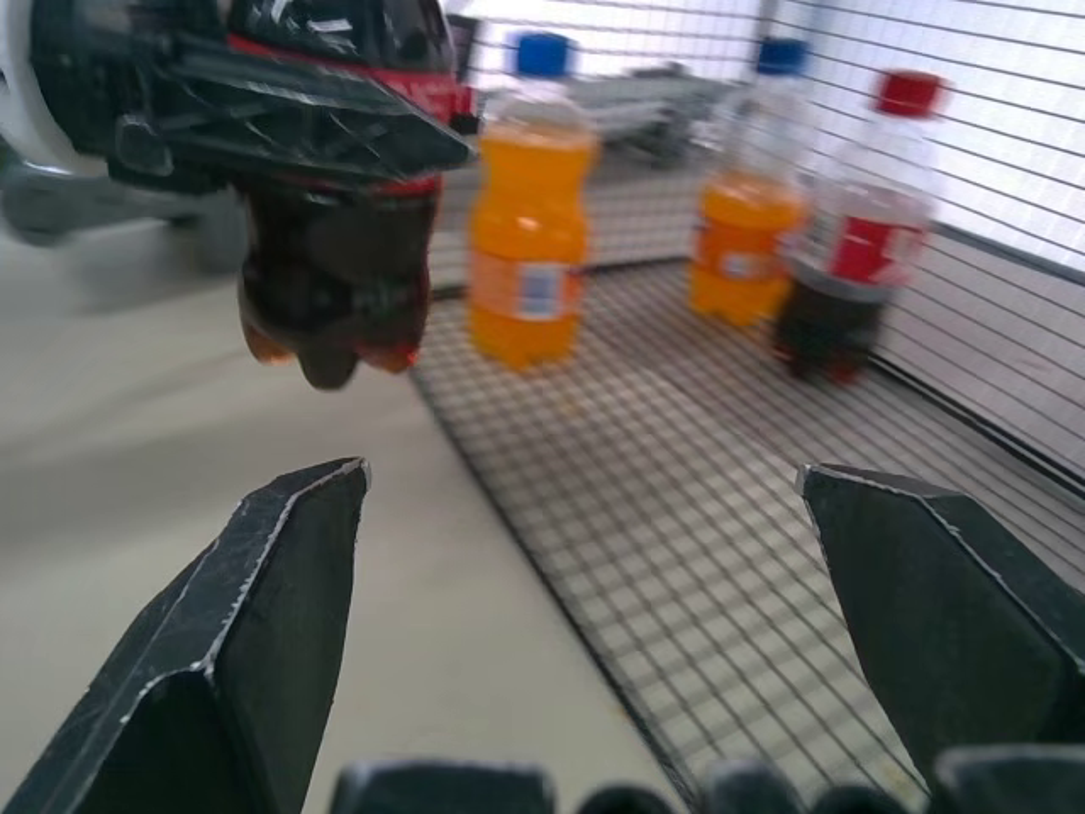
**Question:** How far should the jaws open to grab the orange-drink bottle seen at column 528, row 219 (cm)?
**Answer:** 5.0

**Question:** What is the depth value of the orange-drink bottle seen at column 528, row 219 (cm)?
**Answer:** 31.8

